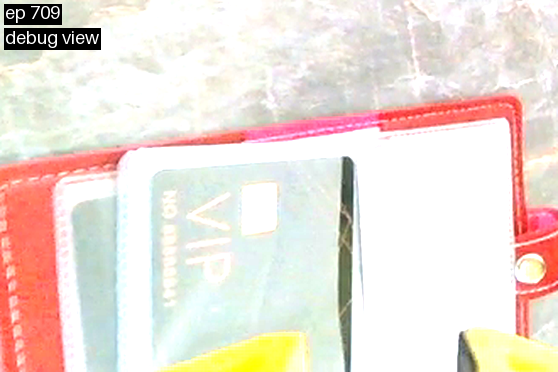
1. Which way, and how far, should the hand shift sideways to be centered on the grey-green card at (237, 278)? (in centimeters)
left 3.3 centimeters
